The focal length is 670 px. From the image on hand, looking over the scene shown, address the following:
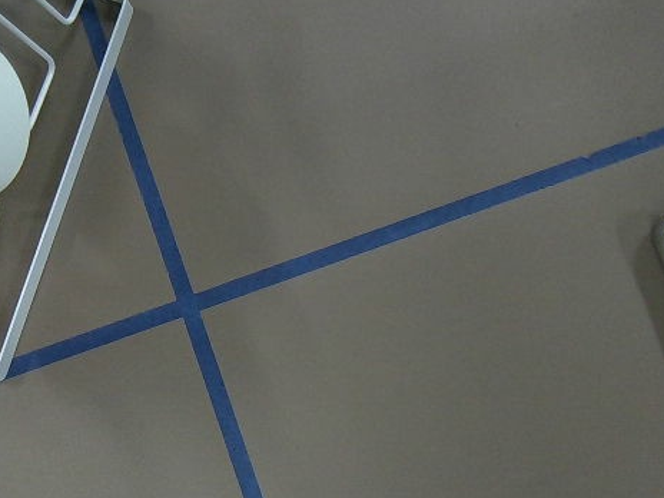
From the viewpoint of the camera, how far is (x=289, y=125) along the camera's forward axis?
1.230 ft

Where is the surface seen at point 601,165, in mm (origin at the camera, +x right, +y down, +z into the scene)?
(148, -46, 377)

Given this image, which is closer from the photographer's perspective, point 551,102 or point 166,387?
point 166,387

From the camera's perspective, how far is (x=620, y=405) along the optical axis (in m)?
0.36

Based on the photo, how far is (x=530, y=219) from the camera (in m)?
0.37

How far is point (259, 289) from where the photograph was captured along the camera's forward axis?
0.36m

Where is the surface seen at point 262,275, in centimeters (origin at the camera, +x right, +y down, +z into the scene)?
(-3.8, 1.5, 36.5)

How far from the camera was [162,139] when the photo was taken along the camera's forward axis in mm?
372

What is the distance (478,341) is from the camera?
0.36 m

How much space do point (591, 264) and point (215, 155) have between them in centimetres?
21.5

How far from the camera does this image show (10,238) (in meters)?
0.36

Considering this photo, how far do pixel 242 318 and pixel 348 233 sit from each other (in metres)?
0.07

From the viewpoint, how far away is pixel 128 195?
0.37m

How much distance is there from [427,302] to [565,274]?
0.08 metres

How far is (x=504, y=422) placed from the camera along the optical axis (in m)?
0.36

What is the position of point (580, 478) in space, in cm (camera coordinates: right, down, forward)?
(13.2, 12.3, 35.7)

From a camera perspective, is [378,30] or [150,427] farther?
[378,30]

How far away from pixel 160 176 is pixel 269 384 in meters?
0.13

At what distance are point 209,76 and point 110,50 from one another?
0.185 feet

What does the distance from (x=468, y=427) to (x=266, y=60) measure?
0.757 ft
